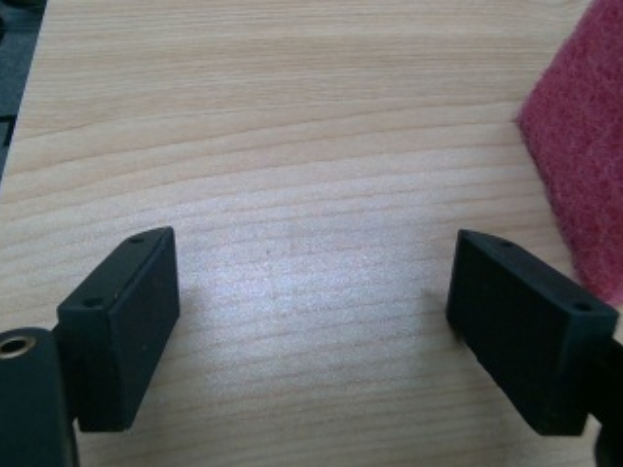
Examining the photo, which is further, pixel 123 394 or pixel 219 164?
pixel 219 164

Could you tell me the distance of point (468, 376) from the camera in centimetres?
10.3

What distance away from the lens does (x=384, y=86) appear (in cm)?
14.9

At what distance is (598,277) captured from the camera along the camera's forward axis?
0.110 meters

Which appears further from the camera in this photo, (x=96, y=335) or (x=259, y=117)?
(x=259, y=117)

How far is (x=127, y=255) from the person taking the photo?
3.02 inches

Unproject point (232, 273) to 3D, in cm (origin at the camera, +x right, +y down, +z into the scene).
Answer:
(-2.1, 1.1, 11.0)

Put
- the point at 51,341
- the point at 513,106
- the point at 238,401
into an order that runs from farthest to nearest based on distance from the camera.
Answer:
1. the point at 513,106
2. the point at 238,401
3. the point at 51,341

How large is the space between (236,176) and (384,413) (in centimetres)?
7.6

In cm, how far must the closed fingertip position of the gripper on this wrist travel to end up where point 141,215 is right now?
5.0

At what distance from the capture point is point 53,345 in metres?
0.060

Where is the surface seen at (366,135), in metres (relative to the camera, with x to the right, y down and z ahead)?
(0.017, -0.031, 0.137)

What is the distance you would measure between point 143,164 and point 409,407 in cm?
9.9

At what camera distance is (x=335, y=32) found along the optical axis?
6.38 inches

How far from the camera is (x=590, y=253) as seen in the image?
11.3 centimetres

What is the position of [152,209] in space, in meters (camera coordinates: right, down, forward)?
(-0.046, -0.007, 0.118)

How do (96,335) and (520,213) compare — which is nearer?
(96,335)

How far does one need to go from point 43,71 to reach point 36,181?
1.95 inches

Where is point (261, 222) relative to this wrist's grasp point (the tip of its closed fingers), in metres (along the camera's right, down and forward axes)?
(-0.014, -0.011, 0.005)

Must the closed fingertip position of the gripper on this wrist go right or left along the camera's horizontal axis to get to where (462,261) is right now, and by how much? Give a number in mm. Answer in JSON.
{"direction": "right", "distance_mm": 32}

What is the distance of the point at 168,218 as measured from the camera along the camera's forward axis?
0.117 metres

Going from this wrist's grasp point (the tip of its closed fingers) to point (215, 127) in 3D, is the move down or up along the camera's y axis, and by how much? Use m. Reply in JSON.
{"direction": "up", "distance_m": 0.042}

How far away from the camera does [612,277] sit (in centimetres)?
10.6

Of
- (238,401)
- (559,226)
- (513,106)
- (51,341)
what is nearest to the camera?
(51,341)

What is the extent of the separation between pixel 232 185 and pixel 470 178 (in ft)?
0.235

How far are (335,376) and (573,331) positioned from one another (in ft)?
0.167

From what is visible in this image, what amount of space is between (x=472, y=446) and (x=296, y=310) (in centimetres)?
4.9
